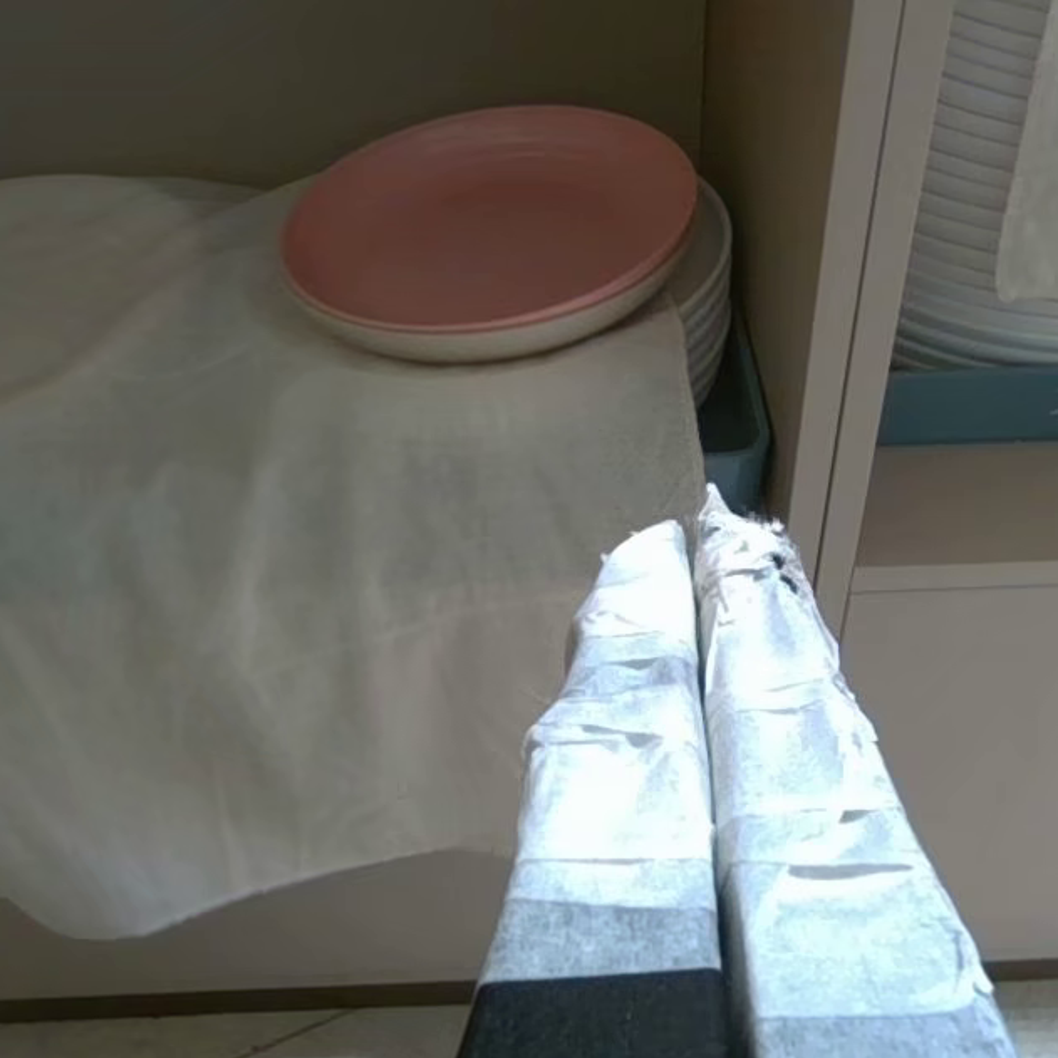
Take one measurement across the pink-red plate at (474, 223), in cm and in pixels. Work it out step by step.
True size ≈ 19.0 cm
Opposite edges: (284, 256), (696, 185)
Apparent size = sqrt((696 - 284)^2 + (256 - 185)^2) = 418 px
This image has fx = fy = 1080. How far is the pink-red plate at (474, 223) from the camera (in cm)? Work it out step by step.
Distance from the camera = focal length * true size / apparent size = 1080 * 19.0 / 418 = 49.1 cm
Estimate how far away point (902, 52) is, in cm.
31.9
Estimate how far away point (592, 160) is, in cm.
53.4
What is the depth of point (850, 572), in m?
0.459
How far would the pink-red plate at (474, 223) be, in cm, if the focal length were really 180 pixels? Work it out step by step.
Distance from the camera = focal length * true size / apparent size = 180 * 19.0 / 418 = 8.2 cm
